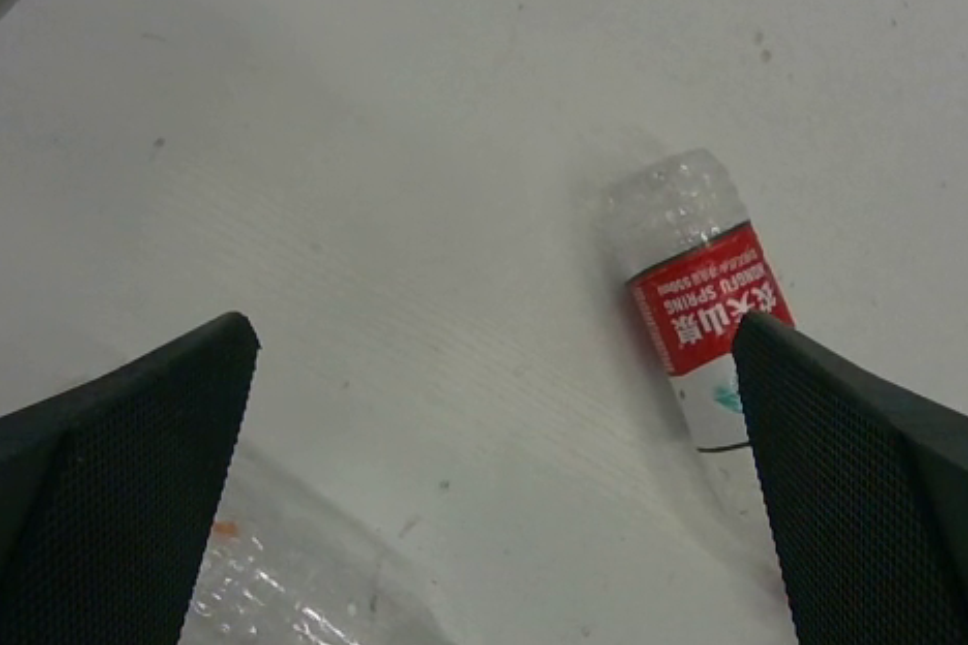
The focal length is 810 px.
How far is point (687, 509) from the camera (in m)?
0.383
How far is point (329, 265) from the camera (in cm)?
35.3
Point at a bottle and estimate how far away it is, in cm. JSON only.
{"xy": [683, 240], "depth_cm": 34.7}
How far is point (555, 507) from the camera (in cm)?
36.4
